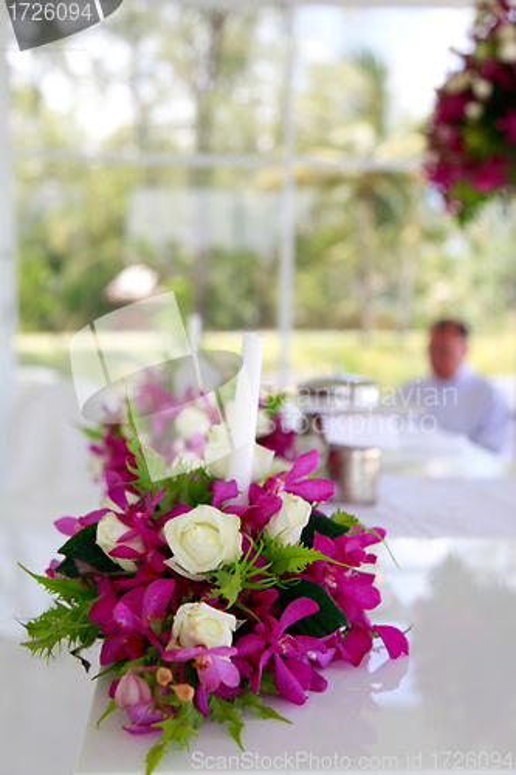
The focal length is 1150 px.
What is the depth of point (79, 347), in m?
0.992
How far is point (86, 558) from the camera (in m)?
0.944
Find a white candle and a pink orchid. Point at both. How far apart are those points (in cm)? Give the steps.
White candle: pixel (245, 414), depth ≈ 94.2 cm
Pink orchid: pixel (285, 653), depth ≈ 89.6 cm
Difference in the image plane ≈ 18.7 cm
Depth difference = 94.2 − 89.6 = 4.6 cm
Straight-line distance = √(difference in the image plane² + depth difference²) = √(18.7² + 4.6²) = 19.3 cm
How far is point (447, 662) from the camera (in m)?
1.018
